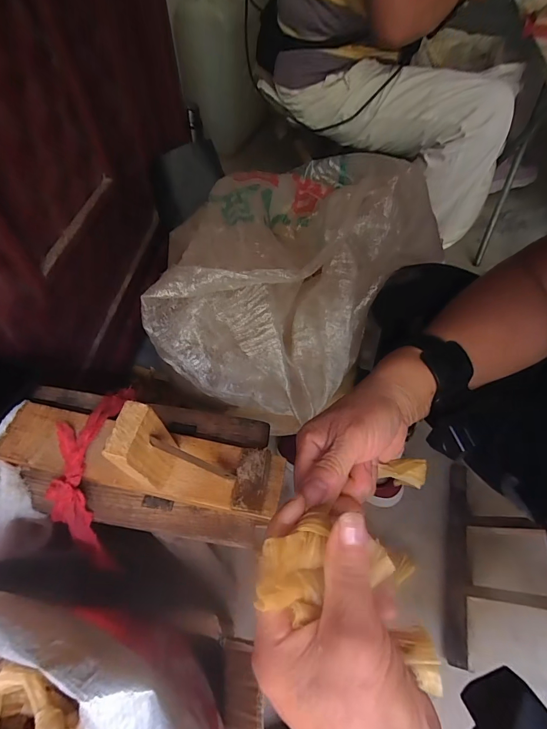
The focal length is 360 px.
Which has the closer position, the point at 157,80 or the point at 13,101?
the point at 13,101

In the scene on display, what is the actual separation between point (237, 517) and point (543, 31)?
1088mm

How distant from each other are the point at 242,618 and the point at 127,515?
38.9 cm

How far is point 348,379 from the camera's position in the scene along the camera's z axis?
56.0cm

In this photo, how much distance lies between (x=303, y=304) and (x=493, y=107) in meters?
0.58

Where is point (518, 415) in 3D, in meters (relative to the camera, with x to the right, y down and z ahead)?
(0.266, 0.056, 0.396)

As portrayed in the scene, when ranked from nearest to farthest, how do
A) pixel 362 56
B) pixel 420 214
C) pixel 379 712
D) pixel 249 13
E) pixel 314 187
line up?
pixel 379 712
pixel 420 214
pixel 314 187
pixel 362 56
pixel 249 13

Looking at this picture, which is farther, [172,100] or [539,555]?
[172,100]

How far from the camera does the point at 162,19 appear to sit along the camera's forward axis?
2.755ft

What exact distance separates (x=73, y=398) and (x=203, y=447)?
0.17 metres

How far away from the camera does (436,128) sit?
0.74 m

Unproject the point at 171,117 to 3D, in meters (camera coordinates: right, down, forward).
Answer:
(-0.313, -0.759, 1.119)

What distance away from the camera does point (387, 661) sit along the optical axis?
0.16m

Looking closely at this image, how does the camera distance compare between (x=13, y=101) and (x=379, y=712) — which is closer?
(x=379, y=712)

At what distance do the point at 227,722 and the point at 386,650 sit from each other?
0.32 metres

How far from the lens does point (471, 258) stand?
114.9 centimetres

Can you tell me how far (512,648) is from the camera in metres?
0.61

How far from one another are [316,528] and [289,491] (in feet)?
1.71

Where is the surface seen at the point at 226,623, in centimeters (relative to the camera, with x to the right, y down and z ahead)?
(-7.6, 42.0, 59.1)

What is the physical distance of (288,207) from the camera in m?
0.58

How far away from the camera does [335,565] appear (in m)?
0.19

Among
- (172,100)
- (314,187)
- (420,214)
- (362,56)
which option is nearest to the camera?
(420,214)

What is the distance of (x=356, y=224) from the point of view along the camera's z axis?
18.69 inches
